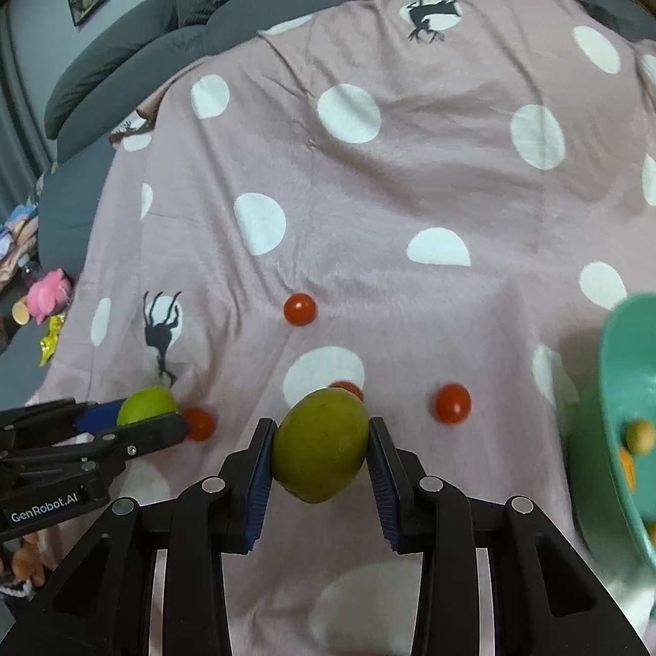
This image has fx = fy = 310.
**Question:** If paper is unrolled rightward across the image from beyond both, which of the yellow-green fruit at (322, 438) or the red tomato at (453, 401) vanishes under it second?
**Answer:** The red tomato.

**Question:** To widen the gap between the yellow-green fruit at (322, 438) and the red tomato at (453, 401) by moving only the yellow-green fruit at (322, 438), should it be shoved left or right in the image?
**Answer:** Left.

